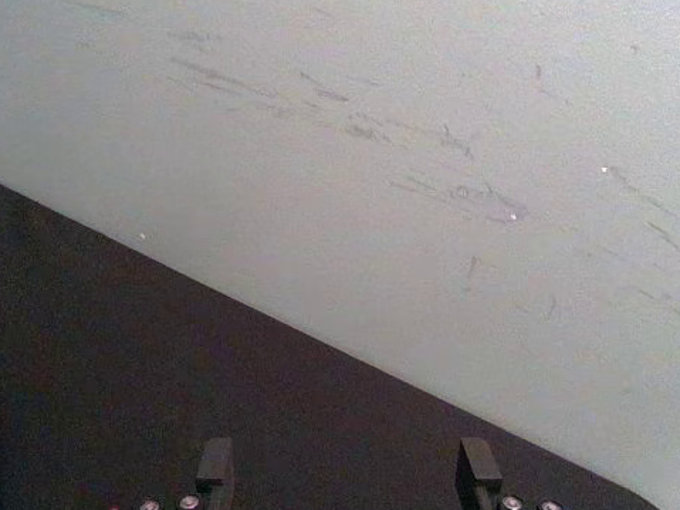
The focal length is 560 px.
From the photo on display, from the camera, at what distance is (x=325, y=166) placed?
40.9 cm

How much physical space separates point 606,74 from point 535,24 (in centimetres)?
5.2

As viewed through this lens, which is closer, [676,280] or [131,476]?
[131,476]

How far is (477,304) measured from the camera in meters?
0.414

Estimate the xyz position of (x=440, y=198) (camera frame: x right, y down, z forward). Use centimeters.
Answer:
(7.0, -3.9, 39.6)

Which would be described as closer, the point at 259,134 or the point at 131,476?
the point at 131,476

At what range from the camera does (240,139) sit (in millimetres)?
420

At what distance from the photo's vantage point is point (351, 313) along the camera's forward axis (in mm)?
442

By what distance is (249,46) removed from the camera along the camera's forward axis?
1.299 ft

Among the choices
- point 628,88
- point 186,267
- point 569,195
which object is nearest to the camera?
point 628,88

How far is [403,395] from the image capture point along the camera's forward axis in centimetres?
41.8

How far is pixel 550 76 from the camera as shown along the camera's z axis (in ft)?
1.163

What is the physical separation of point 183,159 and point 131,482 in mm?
251

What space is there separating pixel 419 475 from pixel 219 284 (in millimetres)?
221

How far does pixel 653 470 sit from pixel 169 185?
43.5 centimetres

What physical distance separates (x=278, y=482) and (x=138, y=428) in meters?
0.084

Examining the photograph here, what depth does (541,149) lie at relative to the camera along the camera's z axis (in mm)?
370

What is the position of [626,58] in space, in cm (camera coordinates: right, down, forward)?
(17.1, -11.7, 34.2)

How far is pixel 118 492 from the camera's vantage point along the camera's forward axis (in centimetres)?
26.6

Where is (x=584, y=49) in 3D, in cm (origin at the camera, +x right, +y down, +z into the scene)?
(14.7, -12.4, 34.5)

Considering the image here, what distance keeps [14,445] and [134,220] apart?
0.771ft

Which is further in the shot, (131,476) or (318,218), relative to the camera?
(318,218)

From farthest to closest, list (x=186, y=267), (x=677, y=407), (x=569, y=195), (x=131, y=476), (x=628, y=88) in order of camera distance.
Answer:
1. (x=186, y=267)
2. (x=677, y=407)
3. (x=569, y=195)
4. (x=628, y=88)
5. (x=131, y=476)
